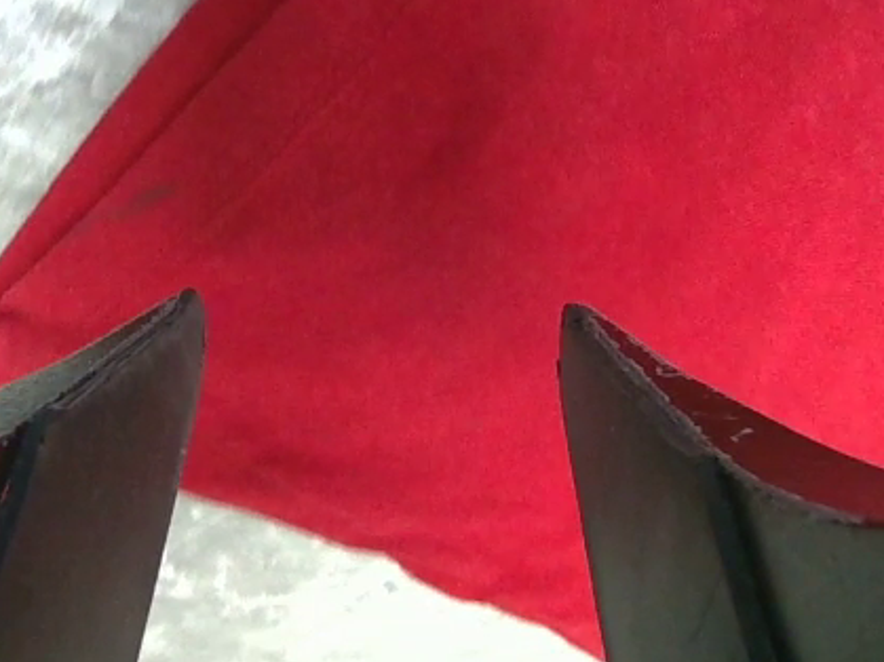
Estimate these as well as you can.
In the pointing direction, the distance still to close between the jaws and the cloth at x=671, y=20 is 7.2 centimeters.
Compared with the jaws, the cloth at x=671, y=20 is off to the right.
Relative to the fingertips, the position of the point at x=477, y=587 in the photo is lower.
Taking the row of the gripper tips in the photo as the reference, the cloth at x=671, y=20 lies above it.
